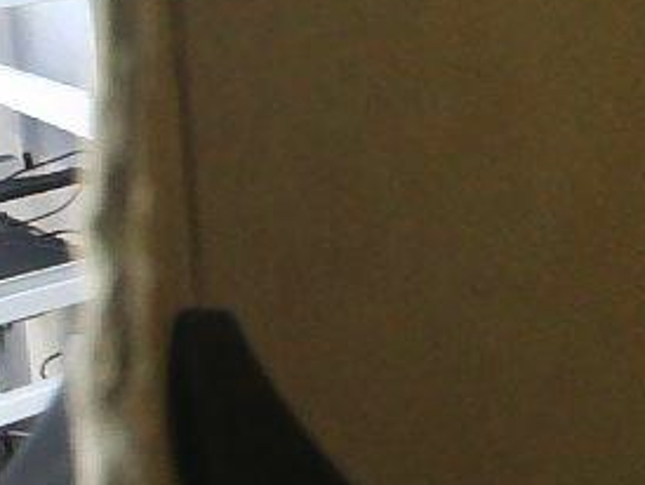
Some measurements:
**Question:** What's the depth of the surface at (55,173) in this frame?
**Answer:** 246.6 centimetres.

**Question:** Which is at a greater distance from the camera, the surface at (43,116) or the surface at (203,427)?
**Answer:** The surface at (43,116).

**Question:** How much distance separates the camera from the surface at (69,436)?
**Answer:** 9.2 centimetres.

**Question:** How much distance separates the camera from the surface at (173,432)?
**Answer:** 9.6 centimetres.

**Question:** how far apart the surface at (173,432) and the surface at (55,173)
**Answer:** 244.0 centimetres.

